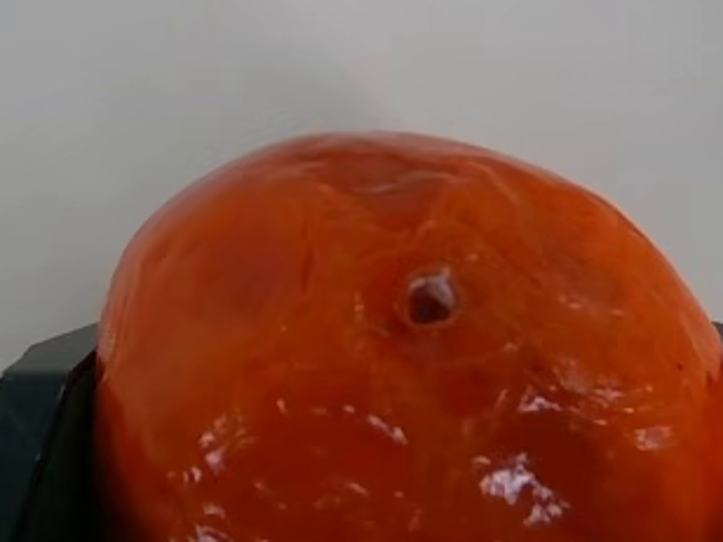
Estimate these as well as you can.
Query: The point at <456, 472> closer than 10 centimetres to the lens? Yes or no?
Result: Yes.
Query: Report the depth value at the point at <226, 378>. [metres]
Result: 0.066 metres.
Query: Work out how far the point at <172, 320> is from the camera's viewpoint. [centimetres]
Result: 7.1 centimetres.
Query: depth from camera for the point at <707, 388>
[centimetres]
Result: 7.3 centimetres.
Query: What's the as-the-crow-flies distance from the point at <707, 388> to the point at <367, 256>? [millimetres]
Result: 29 millimetres.
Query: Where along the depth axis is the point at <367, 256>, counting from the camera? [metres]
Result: 0.070 metres.
